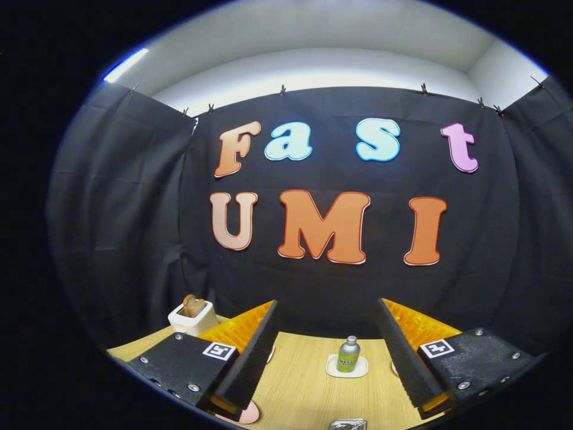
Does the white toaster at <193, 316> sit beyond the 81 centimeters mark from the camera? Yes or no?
no
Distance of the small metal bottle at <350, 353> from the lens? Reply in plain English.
It's 37.1 centimeters away.
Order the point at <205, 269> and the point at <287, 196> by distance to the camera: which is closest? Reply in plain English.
The point at <287, 196> is nearer the lens.
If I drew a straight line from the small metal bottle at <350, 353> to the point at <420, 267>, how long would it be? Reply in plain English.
My estimate is 45.6 centimeters.
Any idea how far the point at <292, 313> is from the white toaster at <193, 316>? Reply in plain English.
Estimated: 45.0 centimeters.
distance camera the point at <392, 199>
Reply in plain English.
Close to 63.4 centimeters.
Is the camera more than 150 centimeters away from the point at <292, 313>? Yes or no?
no
